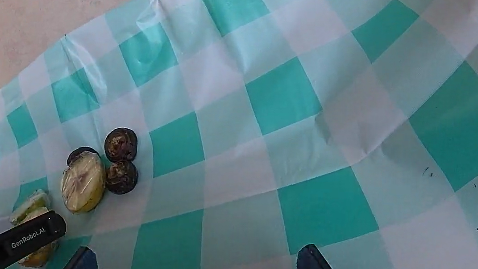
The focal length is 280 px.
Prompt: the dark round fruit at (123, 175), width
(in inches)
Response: 1.3 in

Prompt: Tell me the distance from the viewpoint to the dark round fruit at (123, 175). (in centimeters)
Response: 26.4 cm

